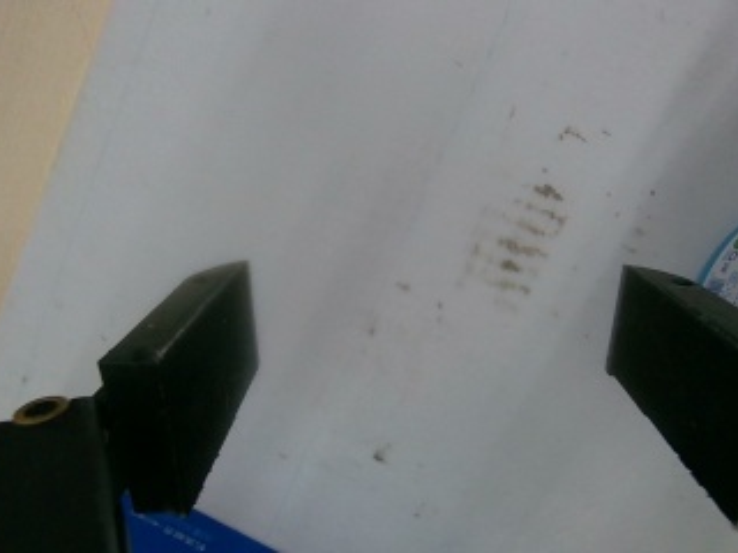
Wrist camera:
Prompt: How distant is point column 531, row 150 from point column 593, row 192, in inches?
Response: 1.6in

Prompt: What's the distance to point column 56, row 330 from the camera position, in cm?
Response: 30.8cm

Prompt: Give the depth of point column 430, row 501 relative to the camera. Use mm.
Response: 295mm

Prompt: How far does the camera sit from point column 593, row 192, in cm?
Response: 26.9cm

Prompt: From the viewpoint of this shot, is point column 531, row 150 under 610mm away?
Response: yes

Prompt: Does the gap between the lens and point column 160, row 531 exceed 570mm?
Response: no

